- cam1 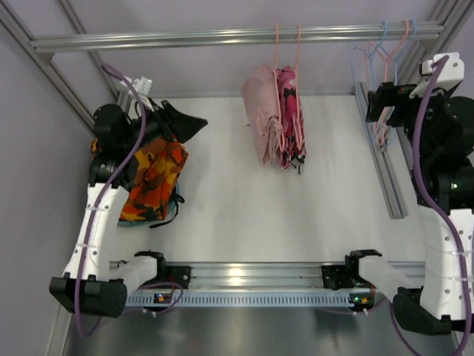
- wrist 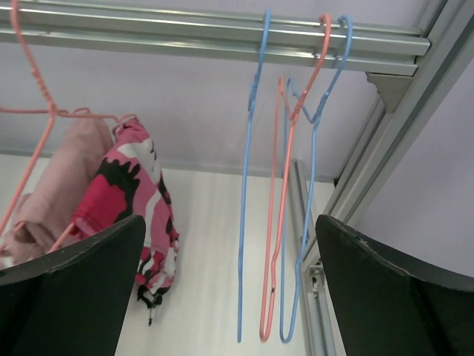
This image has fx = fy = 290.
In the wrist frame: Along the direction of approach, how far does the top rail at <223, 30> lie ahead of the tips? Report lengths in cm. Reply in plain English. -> The approach-axis offset between the TCP and the top rail at <223, 30> is 16.6 cm.
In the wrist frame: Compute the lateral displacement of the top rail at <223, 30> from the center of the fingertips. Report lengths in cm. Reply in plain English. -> In the left-right direction, the top rail at <223, 30> is displaced from the claw by 0.7 cm to the left.
